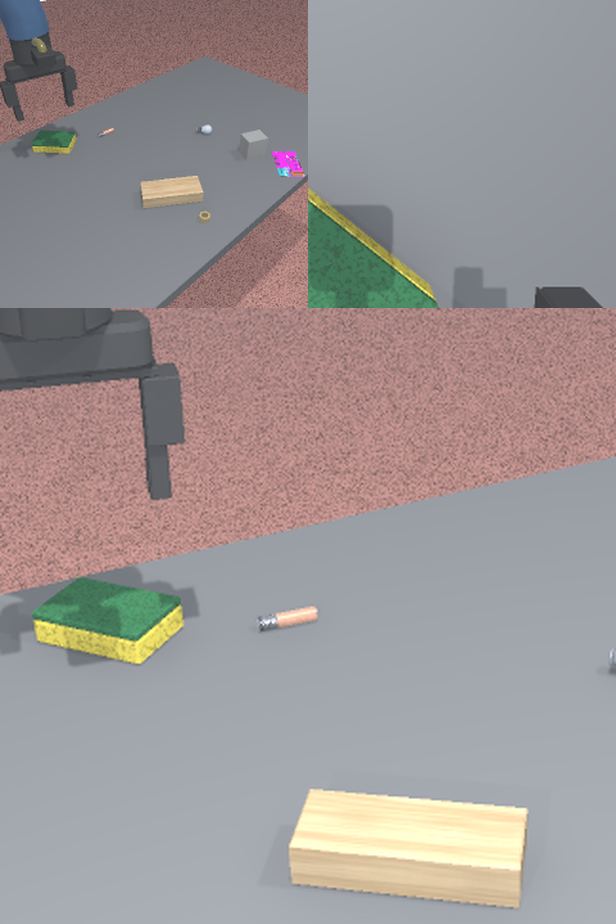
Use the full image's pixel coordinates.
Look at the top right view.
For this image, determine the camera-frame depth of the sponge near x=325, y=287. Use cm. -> Around 24.4 centimeters.
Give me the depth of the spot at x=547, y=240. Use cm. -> The depth is 29.2 centimeters.
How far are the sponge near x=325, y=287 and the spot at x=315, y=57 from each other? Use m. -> approx 0.108 meters
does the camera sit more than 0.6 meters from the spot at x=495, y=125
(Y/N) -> N
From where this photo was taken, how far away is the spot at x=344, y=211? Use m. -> Its depth is about 0.265 meters.
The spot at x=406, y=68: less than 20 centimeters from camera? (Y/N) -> N
